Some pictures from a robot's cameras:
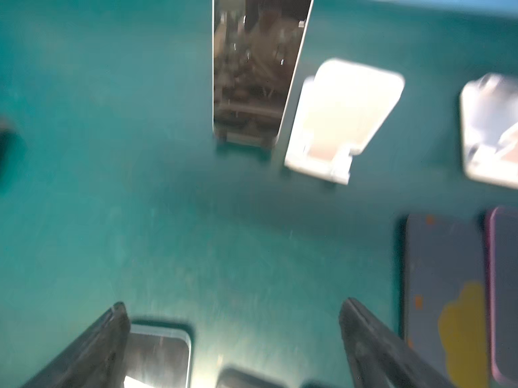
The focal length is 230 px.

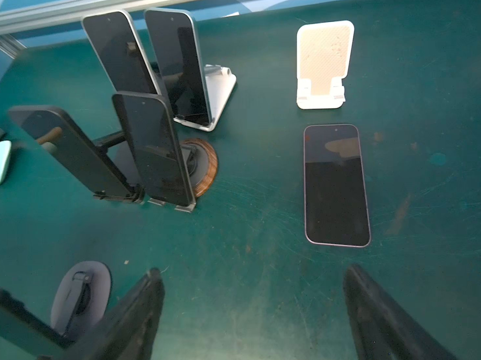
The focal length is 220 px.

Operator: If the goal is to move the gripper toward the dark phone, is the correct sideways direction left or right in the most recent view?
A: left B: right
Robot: A
